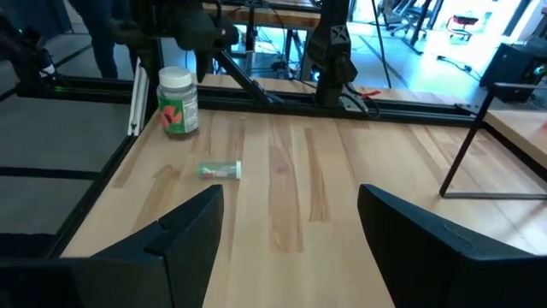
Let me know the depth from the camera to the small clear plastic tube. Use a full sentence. The small clear plastic tube sits 41.6cm from the camera.
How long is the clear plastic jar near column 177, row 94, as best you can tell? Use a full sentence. Based on the photo, the length of the clear plastic jar near column 177, row 94 is estimated at 11.7cm.
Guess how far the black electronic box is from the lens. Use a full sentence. The black electronic box has a depth from the camera of 267.1cm.
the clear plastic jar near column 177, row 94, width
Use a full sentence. The breadth of the clear plastic jar near column 177, row 94 is about 6.1cm.
